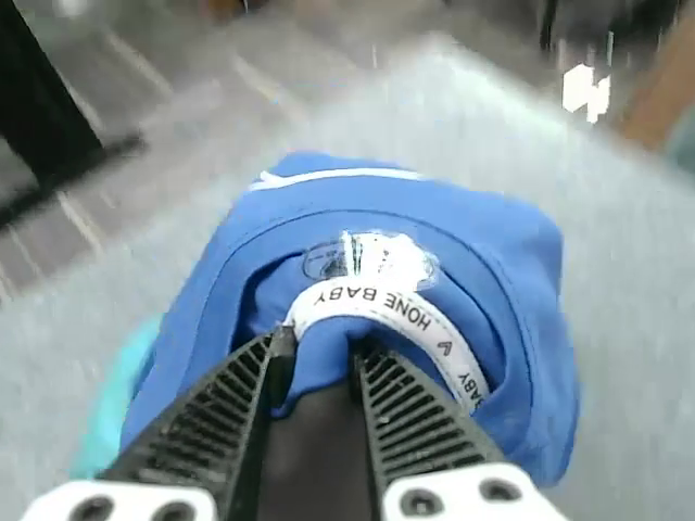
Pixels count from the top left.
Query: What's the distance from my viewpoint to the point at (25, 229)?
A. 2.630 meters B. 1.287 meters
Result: B
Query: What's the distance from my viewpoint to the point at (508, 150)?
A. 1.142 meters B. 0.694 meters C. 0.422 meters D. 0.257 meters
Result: C
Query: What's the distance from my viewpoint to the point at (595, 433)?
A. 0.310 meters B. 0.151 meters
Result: A
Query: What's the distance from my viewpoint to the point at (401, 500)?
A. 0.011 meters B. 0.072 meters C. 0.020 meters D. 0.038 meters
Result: B
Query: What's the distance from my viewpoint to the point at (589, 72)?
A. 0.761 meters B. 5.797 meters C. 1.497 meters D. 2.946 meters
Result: C
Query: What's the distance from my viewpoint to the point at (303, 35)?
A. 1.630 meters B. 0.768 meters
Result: A
